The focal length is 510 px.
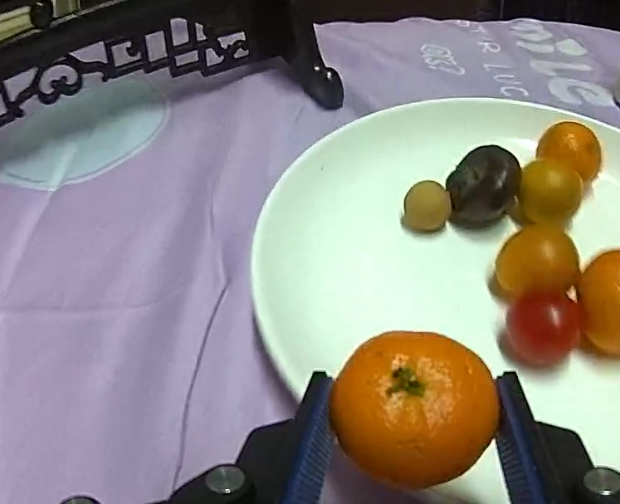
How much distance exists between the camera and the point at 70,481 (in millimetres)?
178

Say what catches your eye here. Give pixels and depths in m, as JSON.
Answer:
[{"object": "tangerine", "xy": [413, 420], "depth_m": 0.098}, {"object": "white plate", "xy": [328, 258], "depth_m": 0.240}, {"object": "purple-clothed bench", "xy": [38, 325], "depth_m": 0.239}]

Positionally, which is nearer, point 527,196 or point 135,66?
point 527,196

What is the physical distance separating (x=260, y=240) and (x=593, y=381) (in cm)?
15.5

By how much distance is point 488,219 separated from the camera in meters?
0.245

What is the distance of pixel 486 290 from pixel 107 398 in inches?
7.08

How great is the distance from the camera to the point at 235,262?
10.10 inches

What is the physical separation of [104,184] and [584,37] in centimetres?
48.7

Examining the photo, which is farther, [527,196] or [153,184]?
[153,184]

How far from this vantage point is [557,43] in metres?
0.447

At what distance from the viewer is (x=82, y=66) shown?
1.069 feet

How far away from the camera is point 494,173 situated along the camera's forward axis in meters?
0.236

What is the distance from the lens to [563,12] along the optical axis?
2.885ft

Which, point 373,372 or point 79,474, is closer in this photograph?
point 373,372

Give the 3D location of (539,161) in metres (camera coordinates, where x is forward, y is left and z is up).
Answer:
(0.243, -0.118, 0.048)

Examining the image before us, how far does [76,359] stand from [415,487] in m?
0.181

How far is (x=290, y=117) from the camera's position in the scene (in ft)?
1.182

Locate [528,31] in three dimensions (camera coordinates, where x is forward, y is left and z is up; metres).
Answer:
(0.466, -0.221, 0.236)
